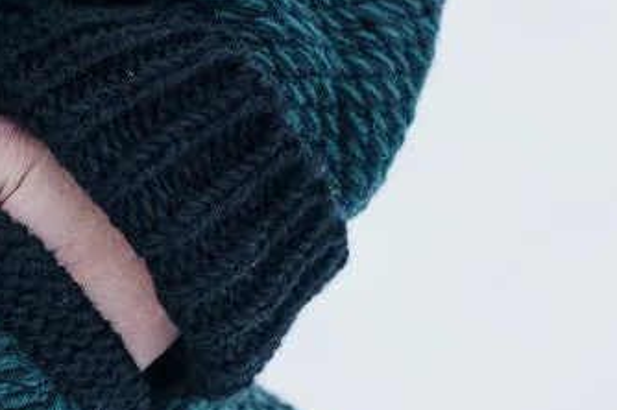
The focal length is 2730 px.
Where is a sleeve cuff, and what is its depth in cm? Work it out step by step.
Location: (172, 168)
Edge pixels: (54, 8), (290, 324)
Size in the image = √((290 − 54)² + (324 − 8)²) = 394 px
Actual size ≈ 10.8 cm
Distance from the camera = focal length × actual size ÷ size in the image = 2730 × 10.8 ÷ 394 = 74.8 cm
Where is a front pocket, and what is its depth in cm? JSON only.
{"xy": [15, 257], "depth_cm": 73.2}
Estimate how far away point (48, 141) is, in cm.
72.5
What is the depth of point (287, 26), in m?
0.759
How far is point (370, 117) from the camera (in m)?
0.781
